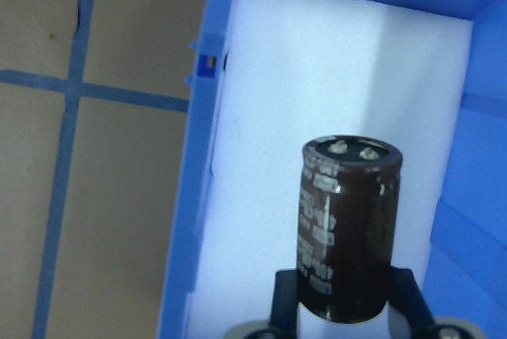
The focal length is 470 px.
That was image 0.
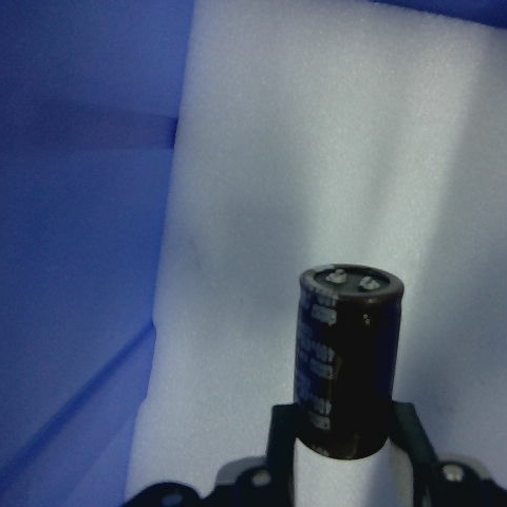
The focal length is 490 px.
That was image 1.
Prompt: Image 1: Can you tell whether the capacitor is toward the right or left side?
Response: Right.

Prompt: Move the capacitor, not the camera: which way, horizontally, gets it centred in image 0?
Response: Left.

